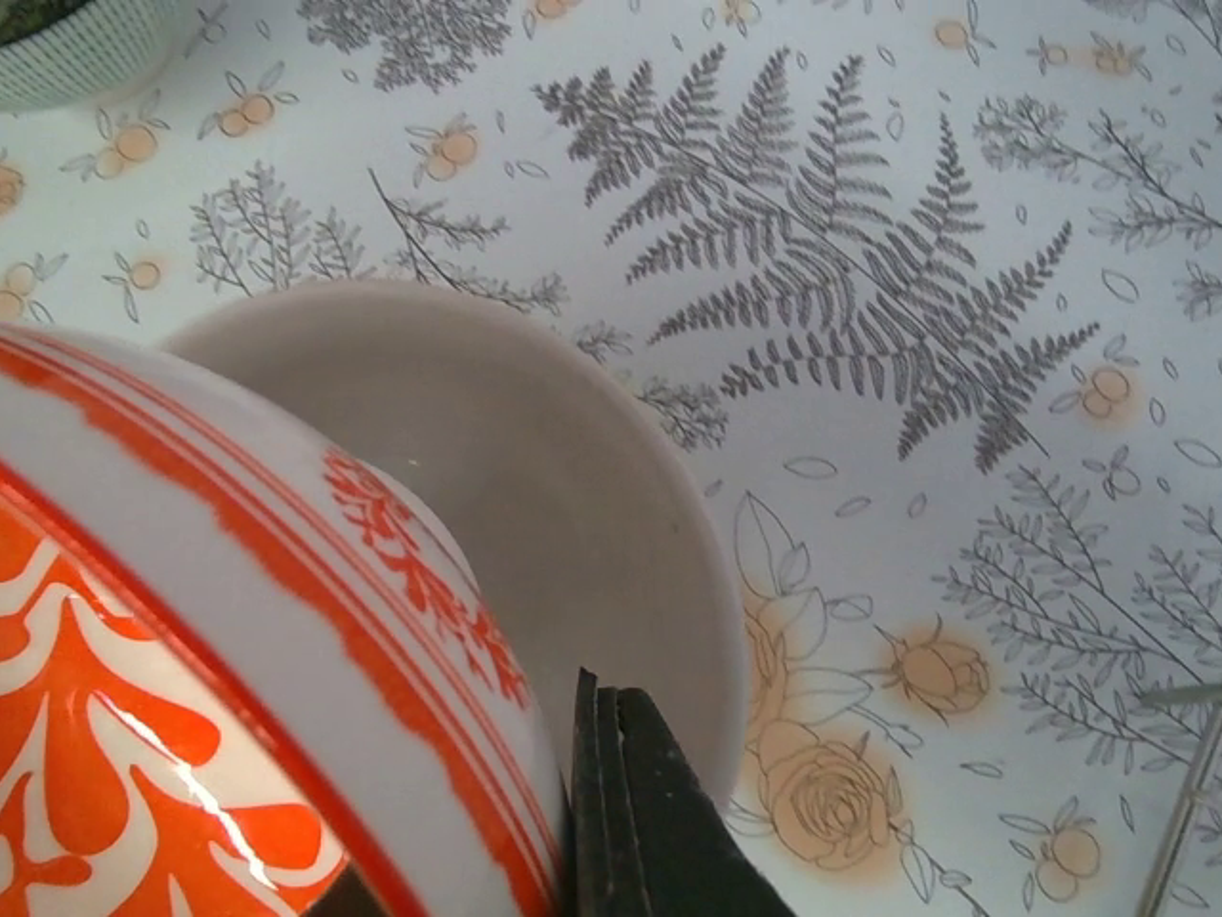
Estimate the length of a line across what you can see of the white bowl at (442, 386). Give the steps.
Real size ≈ 8.9 cm
Edges: (314, 284), (743, 736)
Apparent size = √((743 - 314)² + (736 - 284)²) = 623 px
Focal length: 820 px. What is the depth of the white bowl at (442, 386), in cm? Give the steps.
Depth = focal length × real size / apparent size = 820 × 8.9 / 623 = 11.7 cm
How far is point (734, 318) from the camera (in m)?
0.211
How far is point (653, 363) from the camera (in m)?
0.210
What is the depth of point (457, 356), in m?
0.124
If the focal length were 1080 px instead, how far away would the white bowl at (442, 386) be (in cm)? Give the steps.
Depth = focal length × real size / apparent size = 1080 × 8.9 / 623 = 15.4 cm
